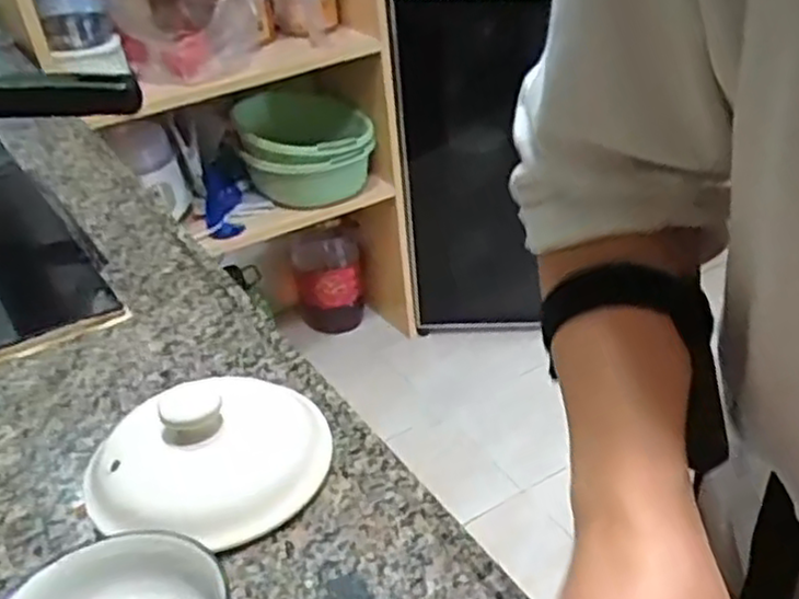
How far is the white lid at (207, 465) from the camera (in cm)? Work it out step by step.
Edge pixels: (86, 468), (331, 468)
True size ≈ 16.0 cm
Apparent size = 331 - 86 = 245 px
Focal length ≈ 780 px
Depth = focal length × true size / apparent size = 780 × 16.0 / 245 = 50.9 cm
